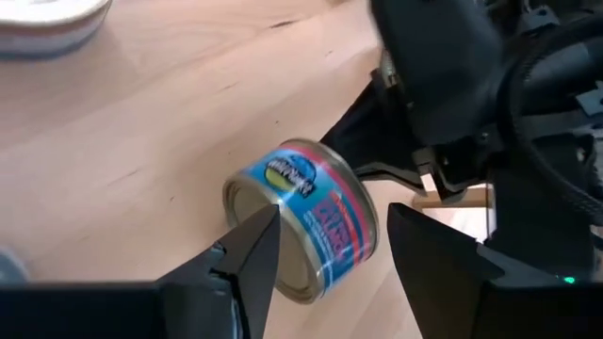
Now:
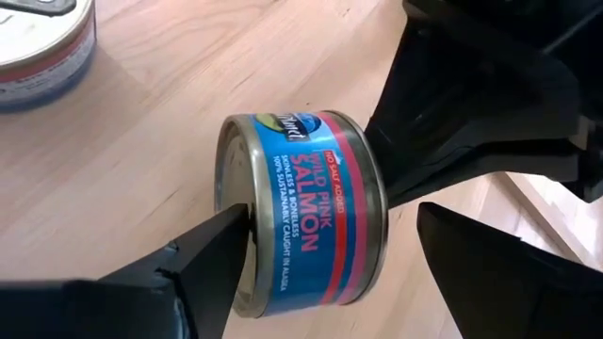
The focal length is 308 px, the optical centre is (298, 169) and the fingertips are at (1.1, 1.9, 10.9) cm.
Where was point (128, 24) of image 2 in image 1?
[135, 12]
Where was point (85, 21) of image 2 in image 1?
[106, 6]
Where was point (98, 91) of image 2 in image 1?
[94, 61]
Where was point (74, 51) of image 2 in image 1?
[88, 26]
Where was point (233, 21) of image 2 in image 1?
[230, 33]
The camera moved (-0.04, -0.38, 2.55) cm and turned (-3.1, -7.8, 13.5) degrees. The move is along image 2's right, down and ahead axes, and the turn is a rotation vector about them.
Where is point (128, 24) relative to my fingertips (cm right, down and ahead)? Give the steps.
In image 1: (135, 12)
Lens distortion: small
With the camera's turn undone = (135, 12) rotated by (3.1, 7.8, -13.5) degrees = (150, 38)
Parallax in x = 150 - 128 = 22 px
Pixels from centre = 150 - 298 = -148 px
Depth = (focal length · move right - pixels from centre · move ahead) / parallax = (308 · (-0.04) - (-148) · 2.55) / 22 = (-12.32 - (-377.4)) / 22 = 365.08 / 22 = 16.6 cm
Right of the camera ≈ -9.3 cm
Down from the camera ≈ -7.9 cm
From the fingertips = (right, down, depth) - fingertips = (-9.3, -7.9, 16.6) - (1.1, 1.9, 10.9) = (-10.4, -9.8, 5.7) cm
Between the fingers? no
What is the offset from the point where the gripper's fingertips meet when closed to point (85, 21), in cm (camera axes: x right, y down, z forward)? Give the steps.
In image 1: (106, 6)
Lens distortion: small
With the camera's turn undone = (106, 6) rotated by (3.1, 7.8, -13.5) degrees = (124, 41)
Parallax in x = 124 - 85 = 39 px
Pixels from centre = 124 - 298 = -174 px
Depth = (focal length · move right - pixels from centre · move ahead) / parallax = (308 · (-0.04) - (-174) · 2.55) / 39 = (-12.32 - (-443.7)) / 39 = 431.38 / 39 = 11.1 cm
Right of the camera = (x - centre x) · depth / focal length = (85 - 298) · 11.1 / 308 = -7.7 cm
Down from the camera = (y - centre y) · depth / focal length = (21 - 169) · 11.1 / 308 = -5.3 cm
From the fingertips = (right, down, depth) - fingertips = (-7.7, -5.3, 11.1) - (1.1, 1.9, 10.9) = (-8.8, -7.2, 0.2) cm
Between the fingers? no
